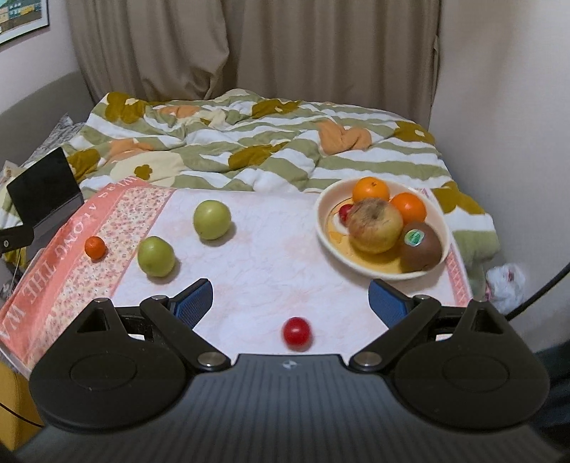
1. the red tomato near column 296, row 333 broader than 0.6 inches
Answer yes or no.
Yes
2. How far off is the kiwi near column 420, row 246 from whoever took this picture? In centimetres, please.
27.7 centimetres
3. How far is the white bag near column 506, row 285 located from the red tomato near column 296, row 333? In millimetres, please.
715 millimetres
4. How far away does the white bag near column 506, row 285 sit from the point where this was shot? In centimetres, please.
57.2 centimetres
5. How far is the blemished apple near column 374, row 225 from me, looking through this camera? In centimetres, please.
30.6 centimetres
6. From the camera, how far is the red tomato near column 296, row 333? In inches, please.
9.8 inches
